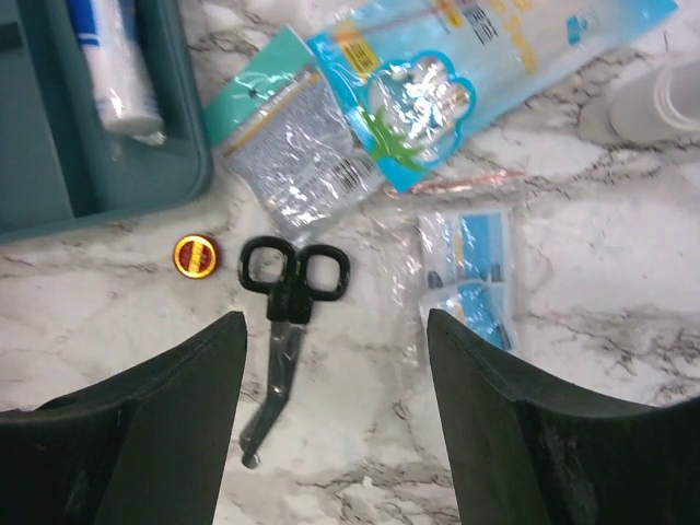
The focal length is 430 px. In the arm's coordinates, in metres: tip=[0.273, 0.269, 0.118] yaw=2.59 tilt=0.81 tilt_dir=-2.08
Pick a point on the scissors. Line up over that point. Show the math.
Scissors: pixel (287, 287)
Where the gripper would land: (349, 288)
Gap right in the picture ≈ -0.034 m
Gap up in the picture ≈ 0.002 m
Picture right, in the arm's axes = (cos(yaw), sin(yaw)) = (cos(2.59), sin(2.59)) = (-0.852, 0.524)
Picture up, in the arm's axes = (-sin(yaw), cos(yaw)) = (-0.524, -0.852)
Move = gap right × picture right + gap up × picture up = -0.034 × (-0.852, 0.524) + 0.002 × (-0.524, -0.852) = (0.028, -0.020) m
Target = tip + move = (0.273, 0.269) + (0.028, -0.020) = (0.301, 0.249) m
Length of the move = √(0.028² + (-0.020)²) = 0.034 m
Lined up to begin with (within 0.02 m)? 0.034 ≥ 0.02, so no
